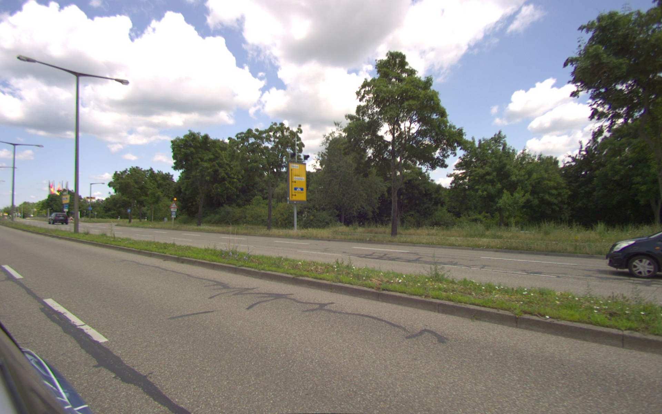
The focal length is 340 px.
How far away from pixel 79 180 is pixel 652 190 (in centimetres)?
3960

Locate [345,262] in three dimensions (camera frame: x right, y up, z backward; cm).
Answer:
(65, -177, -1115)

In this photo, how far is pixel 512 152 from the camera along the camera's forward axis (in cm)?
3500

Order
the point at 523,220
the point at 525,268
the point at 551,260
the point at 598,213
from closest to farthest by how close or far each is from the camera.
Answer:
1. the point at 525,268
2. the point at 551,260
3. the point at 598,213
4. the point at 523,220

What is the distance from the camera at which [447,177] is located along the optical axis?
38.0 m

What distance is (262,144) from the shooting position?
30119mm

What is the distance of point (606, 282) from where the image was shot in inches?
297

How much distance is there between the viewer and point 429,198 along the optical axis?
45480 mm

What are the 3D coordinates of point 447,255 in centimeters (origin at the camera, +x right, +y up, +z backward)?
(509, -201, -1439)

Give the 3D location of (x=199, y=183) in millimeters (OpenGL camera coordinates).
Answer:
(-13906, 2424, -37726)

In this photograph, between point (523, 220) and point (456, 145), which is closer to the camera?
point (456, 145)

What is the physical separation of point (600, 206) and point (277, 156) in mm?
30769

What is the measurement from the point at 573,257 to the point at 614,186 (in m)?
24.4

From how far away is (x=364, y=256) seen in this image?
13397 millimetres

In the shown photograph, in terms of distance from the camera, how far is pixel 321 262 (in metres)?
11.0

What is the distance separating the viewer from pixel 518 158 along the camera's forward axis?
34.7 meters

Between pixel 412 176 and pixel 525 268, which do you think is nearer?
pixel 525 268

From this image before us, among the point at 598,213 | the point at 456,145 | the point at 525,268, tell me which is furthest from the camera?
the point at 598,213

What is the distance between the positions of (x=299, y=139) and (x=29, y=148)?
1544 inches

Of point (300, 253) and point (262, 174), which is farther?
point (262, 174)

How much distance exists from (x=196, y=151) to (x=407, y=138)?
24433mm

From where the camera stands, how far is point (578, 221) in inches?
1386

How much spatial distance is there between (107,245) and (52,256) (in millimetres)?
2203
